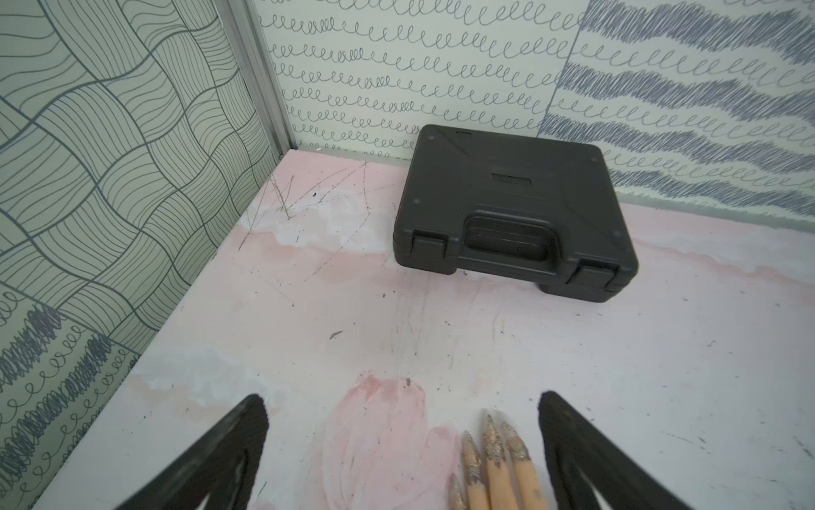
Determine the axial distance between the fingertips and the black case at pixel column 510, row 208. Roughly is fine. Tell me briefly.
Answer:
218 mm ahead.
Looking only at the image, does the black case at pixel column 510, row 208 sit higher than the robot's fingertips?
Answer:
Yes.
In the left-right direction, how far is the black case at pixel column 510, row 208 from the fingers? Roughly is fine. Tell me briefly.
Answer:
Best guess: 112 mm right.
